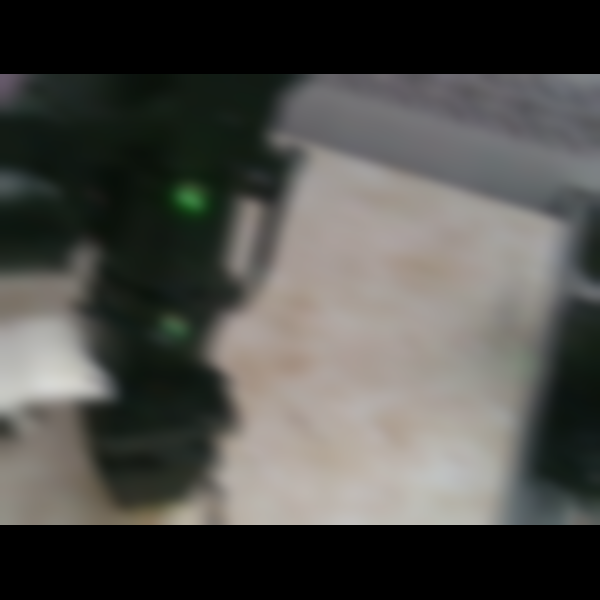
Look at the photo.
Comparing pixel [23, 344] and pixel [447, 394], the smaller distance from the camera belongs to pixel [23, 344].
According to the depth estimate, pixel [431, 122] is 0.754 m from the camera.
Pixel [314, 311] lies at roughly 0.508 m from the camera.
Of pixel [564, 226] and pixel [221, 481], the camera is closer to pixel [221, 481].
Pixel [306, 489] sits 0.379 m from the camera.
